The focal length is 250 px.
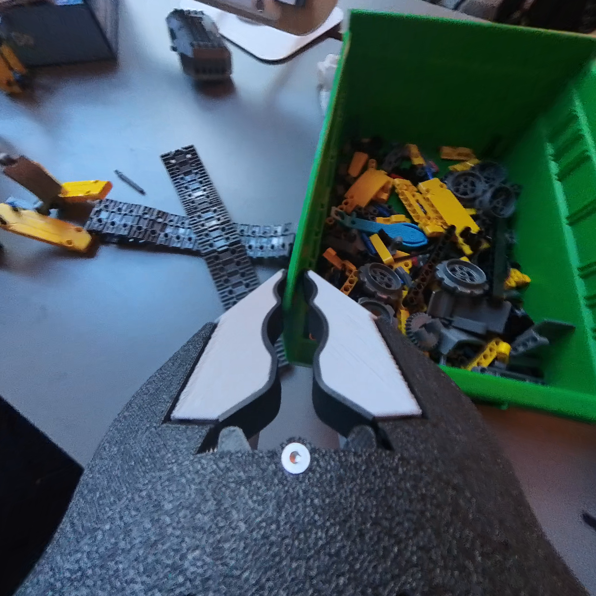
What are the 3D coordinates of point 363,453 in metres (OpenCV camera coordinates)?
(0.014, 0.033, 0.052)

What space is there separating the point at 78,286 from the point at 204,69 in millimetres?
295

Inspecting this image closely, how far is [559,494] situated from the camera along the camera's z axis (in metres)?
0.179

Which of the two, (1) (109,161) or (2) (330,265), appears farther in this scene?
(1) (109,161)

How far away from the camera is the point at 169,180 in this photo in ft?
0.907

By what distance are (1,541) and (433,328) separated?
1.503 feet

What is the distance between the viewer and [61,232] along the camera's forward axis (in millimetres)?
233

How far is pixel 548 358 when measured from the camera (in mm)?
186

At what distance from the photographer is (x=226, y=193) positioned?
272mm

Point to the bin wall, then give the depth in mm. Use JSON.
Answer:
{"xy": [298, 283], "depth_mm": 136}

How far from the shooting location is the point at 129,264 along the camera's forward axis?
240 mm

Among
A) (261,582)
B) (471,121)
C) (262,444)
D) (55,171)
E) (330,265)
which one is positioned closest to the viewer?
(261,582)

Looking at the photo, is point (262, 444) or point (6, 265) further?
point (6, 265)

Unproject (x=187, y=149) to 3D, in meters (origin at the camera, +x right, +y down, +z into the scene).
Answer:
(-0.119, -0.160, 0.270)

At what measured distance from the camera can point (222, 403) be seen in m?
0.066

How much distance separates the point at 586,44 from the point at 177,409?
0.368 metres

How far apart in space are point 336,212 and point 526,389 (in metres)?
0.186

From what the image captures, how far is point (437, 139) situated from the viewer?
278mm
